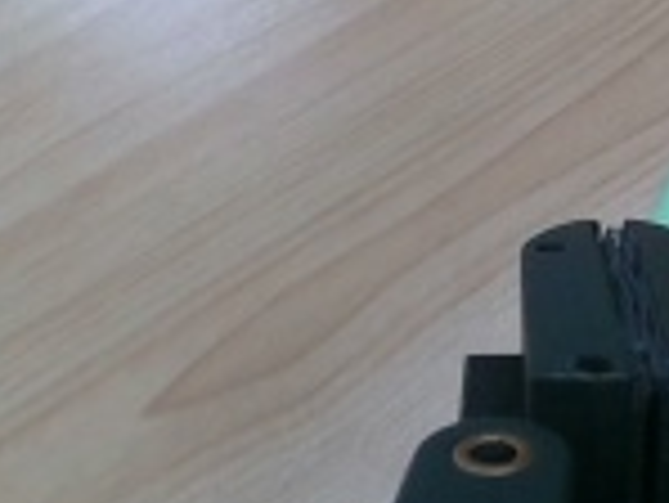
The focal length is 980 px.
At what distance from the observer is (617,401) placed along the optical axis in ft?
0.271

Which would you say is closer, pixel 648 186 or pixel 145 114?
pixel 648 186

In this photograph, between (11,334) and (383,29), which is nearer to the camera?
(11,334)

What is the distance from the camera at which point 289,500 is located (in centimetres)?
15.1

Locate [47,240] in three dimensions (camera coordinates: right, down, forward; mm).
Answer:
(-49, -1, 186)

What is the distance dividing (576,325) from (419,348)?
69 mm

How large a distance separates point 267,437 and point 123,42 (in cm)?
9.2

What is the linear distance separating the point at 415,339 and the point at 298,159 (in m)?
0.044

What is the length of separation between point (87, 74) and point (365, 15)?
0.180 feet

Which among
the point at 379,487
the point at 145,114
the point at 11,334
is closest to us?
the point at 379,487

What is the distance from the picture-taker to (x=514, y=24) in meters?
0.195

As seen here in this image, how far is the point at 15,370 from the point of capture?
0.565ft

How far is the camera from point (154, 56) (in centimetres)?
20.6

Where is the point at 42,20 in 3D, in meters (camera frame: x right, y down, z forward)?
(-0.056, -0.046, 0.216)

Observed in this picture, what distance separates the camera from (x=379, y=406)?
6.16 inches

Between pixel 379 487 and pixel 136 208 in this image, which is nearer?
pixel 379 487

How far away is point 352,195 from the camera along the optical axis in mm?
180

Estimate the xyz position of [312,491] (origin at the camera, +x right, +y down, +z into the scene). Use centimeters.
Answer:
(-0.3, 3.7, 15.1)

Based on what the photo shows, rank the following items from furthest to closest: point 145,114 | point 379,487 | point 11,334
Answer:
1. point 145,114
2. point 11,334
3. point 379,487

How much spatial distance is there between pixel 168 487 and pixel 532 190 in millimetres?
78

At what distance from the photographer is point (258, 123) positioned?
0.630ft

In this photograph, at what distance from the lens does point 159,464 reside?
158mm

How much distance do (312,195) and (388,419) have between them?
0.153 feet
